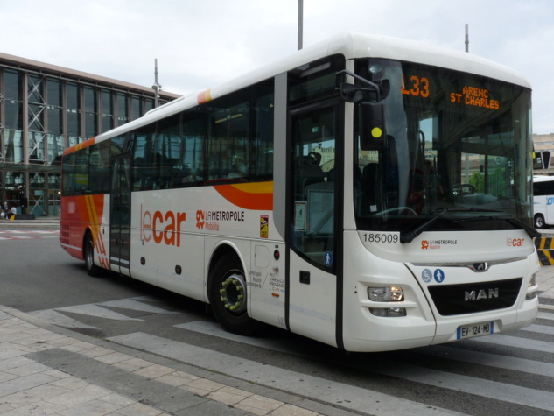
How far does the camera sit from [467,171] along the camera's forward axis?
18.1 ft

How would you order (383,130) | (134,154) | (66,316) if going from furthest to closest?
1. (134,154)
2. (66,316)
3. (383,130)

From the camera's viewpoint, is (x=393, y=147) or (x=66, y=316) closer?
(x=393, y=147)

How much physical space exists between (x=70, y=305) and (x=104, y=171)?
11.3 ft

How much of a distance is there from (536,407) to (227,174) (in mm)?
4347

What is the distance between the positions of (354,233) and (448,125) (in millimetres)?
1415

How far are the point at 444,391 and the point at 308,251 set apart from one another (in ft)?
5.91

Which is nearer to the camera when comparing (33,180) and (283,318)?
(283,318)

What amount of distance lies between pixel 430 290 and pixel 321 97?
211 cm

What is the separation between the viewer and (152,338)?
7156 millimetres

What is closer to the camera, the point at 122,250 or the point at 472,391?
the point at 472,391

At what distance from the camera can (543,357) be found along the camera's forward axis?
6188 mm

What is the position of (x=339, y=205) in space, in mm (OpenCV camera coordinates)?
(570, -24, 5253)

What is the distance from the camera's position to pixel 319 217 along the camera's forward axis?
5.58 metres

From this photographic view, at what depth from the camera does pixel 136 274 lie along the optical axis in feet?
33.7

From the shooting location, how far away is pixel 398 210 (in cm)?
512

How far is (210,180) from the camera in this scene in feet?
25.3

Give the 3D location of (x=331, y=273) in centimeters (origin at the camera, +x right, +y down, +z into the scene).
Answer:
(51, 62, 538)

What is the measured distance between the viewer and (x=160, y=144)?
368 inches

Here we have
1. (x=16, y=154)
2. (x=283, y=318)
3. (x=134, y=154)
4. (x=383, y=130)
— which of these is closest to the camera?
(x=383, y=130)

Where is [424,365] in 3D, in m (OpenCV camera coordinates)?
(1.53, 1.63, 5.90)

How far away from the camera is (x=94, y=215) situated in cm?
1263

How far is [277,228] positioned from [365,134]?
165 cm
